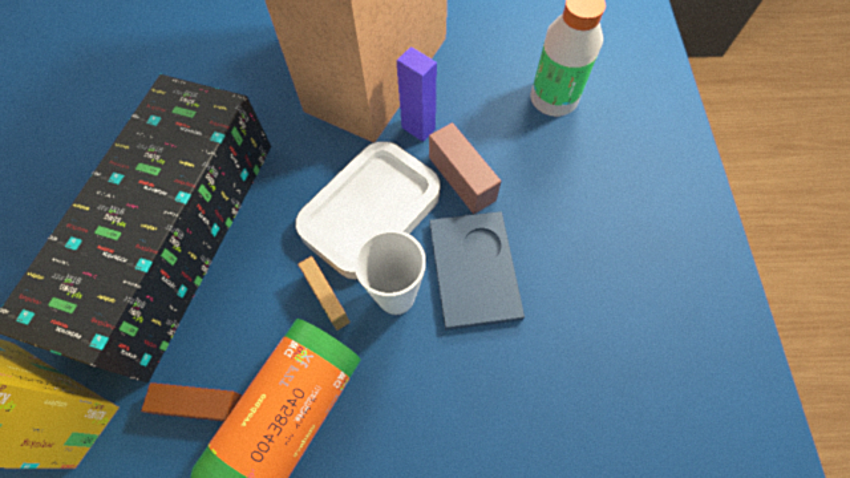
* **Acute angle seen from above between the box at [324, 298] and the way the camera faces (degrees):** 32
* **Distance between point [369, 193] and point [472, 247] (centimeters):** 10
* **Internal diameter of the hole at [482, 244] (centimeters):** 3
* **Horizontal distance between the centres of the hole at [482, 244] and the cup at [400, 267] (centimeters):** 8
